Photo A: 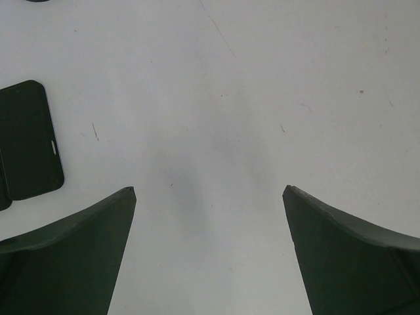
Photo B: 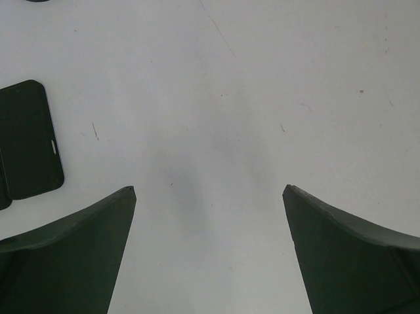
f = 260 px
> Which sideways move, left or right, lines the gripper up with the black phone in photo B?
left
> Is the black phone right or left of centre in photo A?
left
